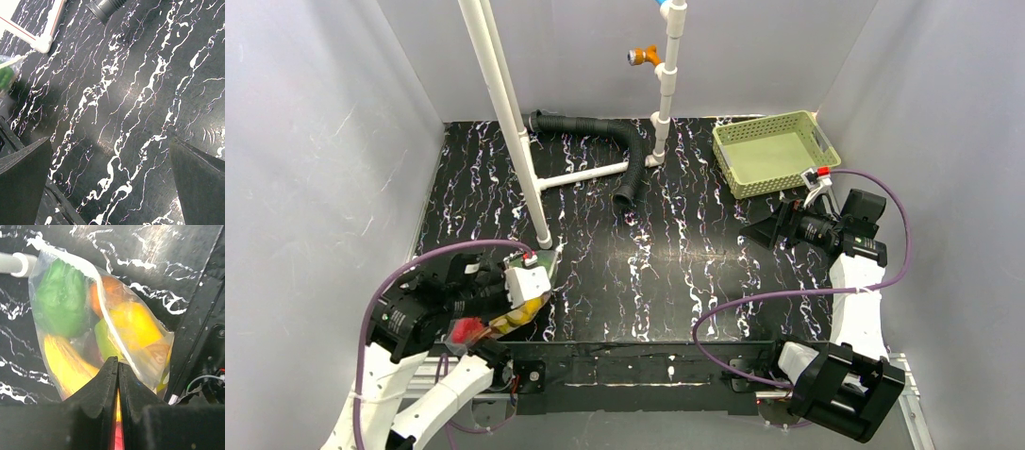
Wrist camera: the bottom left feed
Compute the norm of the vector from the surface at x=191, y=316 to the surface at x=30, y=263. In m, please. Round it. 0.25m.
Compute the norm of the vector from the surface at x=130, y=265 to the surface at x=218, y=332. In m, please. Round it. 0.16m.
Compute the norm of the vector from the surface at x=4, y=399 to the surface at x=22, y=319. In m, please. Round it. 0.18m.
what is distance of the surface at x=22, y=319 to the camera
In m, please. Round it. 0.43m.
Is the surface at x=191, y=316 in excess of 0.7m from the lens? No.
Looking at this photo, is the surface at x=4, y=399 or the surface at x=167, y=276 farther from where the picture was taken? The surface at x=4, y=399.
